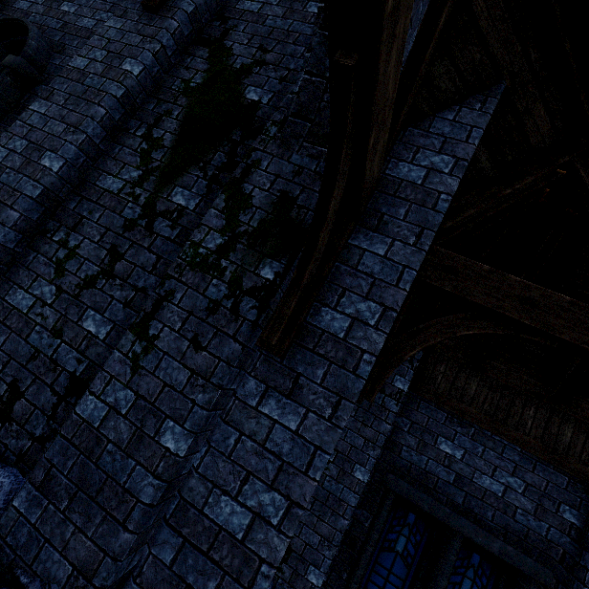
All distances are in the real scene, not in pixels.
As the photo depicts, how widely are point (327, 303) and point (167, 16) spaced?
426 centimetres

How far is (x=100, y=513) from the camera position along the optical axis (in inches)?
84.5

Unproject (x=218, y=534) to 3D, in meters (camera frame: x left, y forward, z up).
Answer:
(0.50, 2.01, -1.58)

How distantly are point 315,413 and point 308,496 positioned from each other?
0.52 meters

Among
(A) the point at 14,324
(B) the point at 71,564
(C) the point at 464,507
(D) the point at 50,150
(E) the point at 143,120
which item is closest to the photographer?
(B) the point at 71,564

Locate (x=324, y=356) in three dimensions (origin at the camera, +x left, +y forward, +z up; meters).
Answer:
(-0.22, 2.28, -0.46)

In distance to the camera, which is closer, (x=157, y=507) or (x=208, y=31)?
(x=157, y=507)

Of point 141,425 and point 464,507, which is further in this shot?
point 464,507

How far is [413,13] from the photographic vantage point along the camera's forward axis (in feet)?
8.56

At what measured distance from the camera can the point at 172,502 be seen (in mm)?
2137

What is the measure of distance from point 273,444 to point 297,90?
122 inches

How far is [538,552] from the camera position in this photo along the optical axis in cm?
429

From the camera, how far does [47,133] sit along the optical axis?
3.46 m

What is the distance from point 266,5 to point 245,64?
3.56 ft

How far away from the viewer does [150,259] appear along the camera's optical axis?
309 centimetres

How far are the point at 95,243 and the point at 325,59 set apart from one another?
2.92 m

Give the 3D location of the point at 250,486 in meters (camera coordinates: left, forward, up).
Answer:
(0.30, 2.08, -1.30)

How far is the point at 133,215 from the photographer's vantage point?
330cm

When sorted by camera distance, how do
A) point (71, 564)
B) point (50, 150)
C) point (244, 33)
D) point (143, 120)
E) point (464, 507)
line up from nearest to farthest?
1. point (71, 564)
2. point (50, 150)
3. point (143, 120)
4. point (244, 33)
5. point (464, 507)

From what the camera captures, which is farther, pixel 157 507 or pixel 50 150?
pixel 50 150

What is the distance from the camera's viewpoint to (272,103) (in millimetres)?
3527

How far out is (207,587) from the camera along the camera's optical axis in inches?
76.0

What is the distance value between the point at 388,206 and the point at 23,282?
12.4 ft
